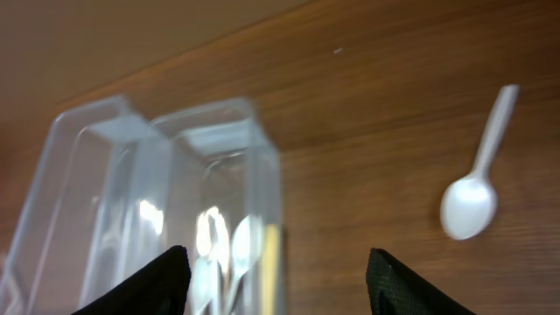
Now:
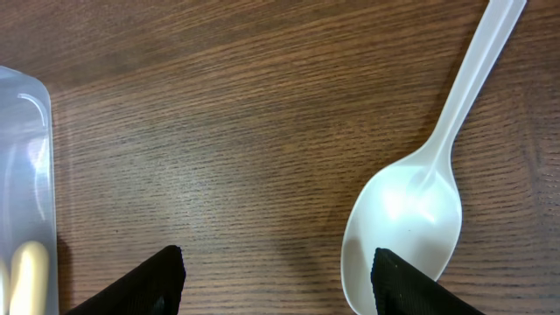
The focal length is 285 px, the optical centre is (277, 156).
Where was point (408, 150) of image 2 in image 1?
[465, 174]
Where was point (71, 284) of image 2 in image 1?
[289, 248]
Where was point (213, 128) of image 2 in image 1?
[369, 169]
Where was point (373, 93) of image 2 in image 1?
[446, 154]
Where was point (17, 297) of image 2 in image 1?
[268, 250]
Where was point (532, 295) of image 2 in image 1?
[531, 234]
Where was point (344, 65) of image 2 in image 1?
[431, 142]
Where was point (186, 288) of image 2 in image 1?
[360, 244]
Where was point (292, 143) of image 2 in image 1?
[410, 175]
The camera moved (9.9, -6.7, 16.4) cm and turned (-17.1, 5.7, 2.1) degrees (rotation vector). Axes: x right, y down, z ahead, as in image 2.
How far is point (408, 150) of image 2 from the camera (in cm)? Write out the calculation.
In image 1: (465, 174)
Lens distortion: small
Corrected for the turn = (465, 174) rotated by (17.1, -5.7, -2.1) degrees = (430, 83)
Disparity in y = 83 - 150 = -67 px
Pixels from centre = 83 - 156 = -73 px
Depth = (focal length * move down - pixels from centre * move ahead) / disparity = (285 * (-6.7) - (-73) * 16.4) / (-67) = (-1909.5 - (-1197.2)) / (-67) = -712.3 / (-67) = 10.6 cm
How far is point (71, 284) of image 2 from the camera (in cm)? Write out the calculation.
In image 1: (289, 248)
Lens distortion: small
Corrected for the turn = (289, 248) rotated by (17.1, -5.7, -2.1) degrees = (262, 160)
Disparity in x = 262 - 71 = 191 px
Pixels from centre = 262 - 277 = -15 px
Depth = (focal length * move right - pixels from centre * move ahead) / disparity = (285 * 9.9 - (-15) * 16.4) / 191 = (2821.5 - (-246)) / 191 = 3067.5 / 191 = 16.1 cm
